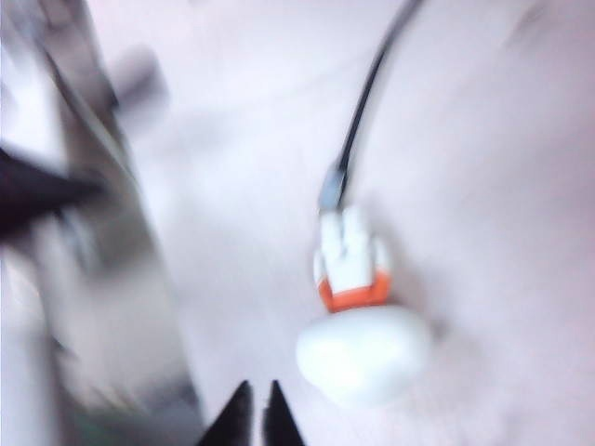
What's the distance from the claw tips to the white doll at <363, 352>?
8.6 cm
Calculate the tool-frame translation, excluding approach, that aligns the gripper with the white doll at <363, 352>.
3.3 cm right and 5.5 cm down
